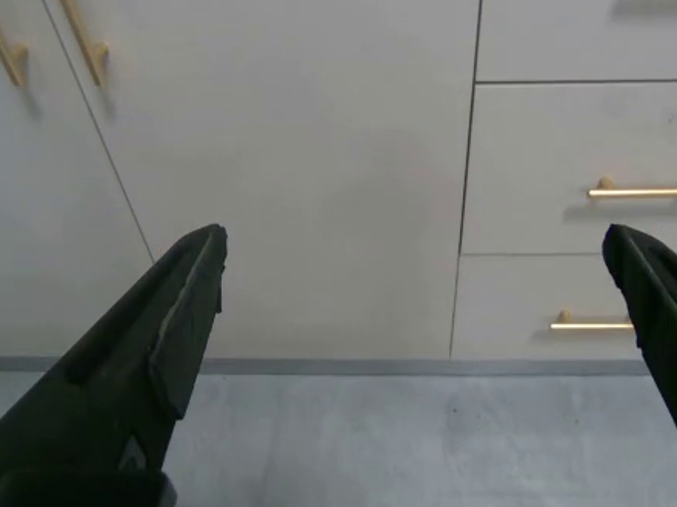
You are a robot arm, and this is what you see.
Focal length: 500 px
> Tell me how far into the scene the point at [454, 268] sits, measured from the camera. Give it in mm.
628 millimeters.
> For the log: distance between the point at [542, 57] and the point at [100, 211] (mm)?
527 millimeters.
> Which one is less deep in the scene, the point at [210, 33] or the point at [519, 506]?
The point at [210, 33].
> Which of the point at [320, 306] and the point at [542, 57] is the camera farther from?
The point at [320, 306].
> Distance of the point at [320, 306] relative to the point at [519, 506] (mm)?
396 millimeters.
